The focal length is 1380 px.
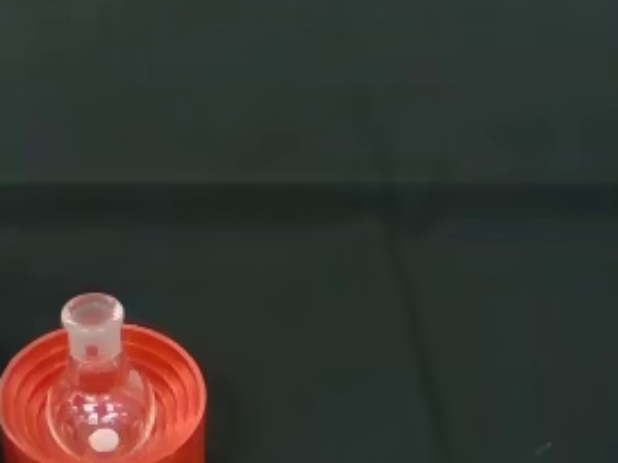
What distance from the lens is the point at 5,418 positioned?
1.960 ft

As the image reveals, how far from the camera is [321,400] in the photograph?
68.6 cm

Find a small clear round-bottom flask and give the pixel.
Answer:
(96, 389)

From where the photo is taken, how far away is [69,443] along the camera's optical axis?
23.62 inches

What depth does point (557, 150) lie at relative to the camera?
867 millimetres

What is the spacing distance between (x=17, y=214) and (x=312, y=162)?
182mm

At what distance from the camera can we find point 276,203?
2.644 feet

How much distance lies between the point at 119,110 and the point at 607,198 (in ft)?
0.98

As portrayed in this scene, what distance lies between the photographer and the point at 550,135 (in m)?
0.88

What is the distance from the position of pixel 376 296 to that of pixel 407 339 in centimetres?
3.6

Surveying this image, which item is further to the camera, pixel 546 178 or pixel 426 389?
pixel 546 178

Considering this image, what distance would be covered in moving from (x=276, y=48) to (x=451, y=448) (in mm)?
362

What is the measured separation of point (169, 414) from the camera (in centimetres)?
61.7

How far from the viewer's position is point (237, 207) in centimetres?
79.9

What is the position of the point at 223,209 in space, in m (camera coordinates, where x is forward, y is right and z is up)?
(0.797, -0.049, 0.013)

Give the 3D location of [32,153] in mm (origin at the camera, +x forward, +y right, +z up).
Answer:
(824, -166, 48)

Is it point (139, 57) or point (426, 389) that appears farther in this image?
point (139, 57)
